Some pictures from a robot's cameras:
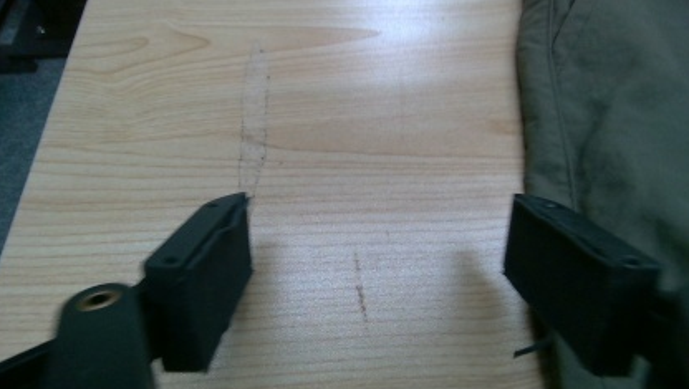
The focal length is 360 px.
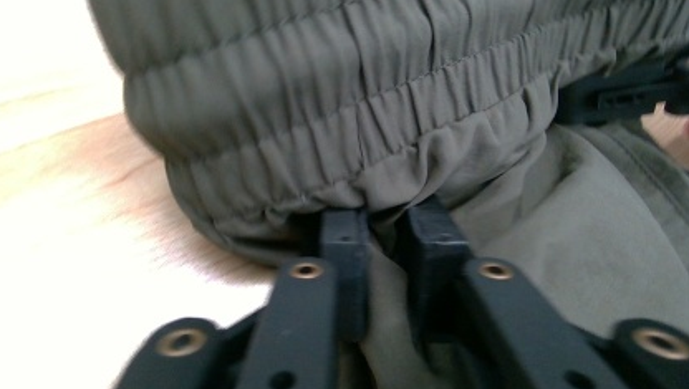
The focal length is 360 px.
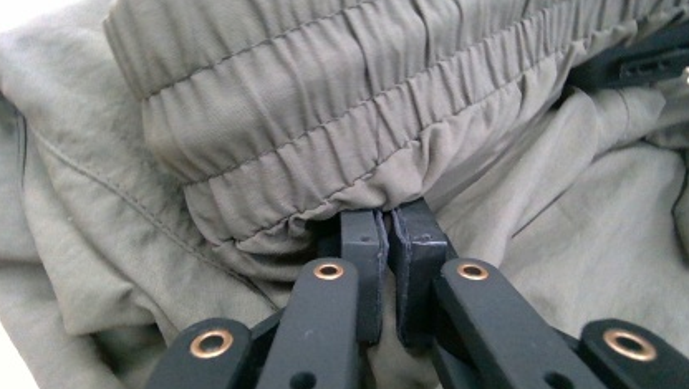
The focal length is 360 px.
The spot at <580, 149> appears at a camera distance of 15.3 cm.
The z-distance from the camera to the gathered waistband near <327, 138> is 8.4 cm.
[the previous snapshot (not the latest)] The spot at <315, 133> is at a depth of 8.1 cm.
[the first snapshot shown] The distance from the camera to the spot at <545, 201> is 8.5 cm.
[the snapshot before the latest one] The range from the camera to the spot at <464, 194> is 10.6 cm.
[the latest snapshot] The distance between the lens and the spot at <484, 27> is 9.6 cm.
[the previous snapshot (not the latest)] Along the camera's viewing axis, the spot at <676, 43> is 12.9 cm out.
